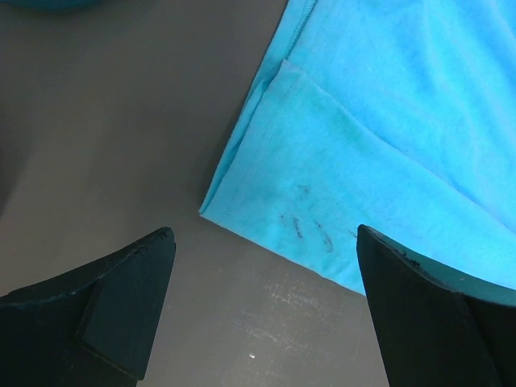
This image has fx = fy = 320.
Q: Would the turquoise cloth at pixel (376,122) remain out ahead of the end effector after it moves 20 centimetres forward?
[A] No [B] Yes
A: [A] No
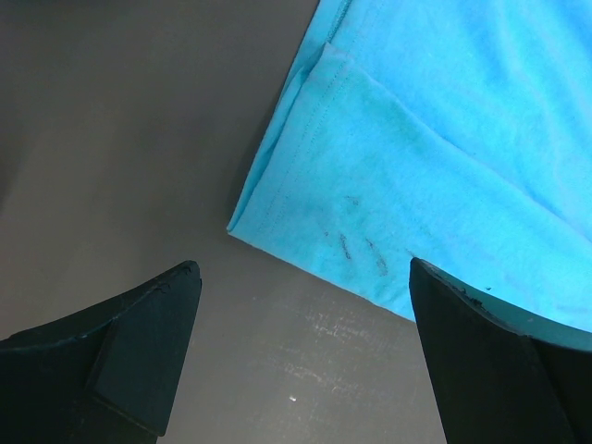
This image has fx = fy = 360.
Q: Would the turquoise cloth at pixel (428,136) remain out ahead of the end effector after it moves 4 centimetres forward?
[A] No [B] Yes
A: [B] Yes
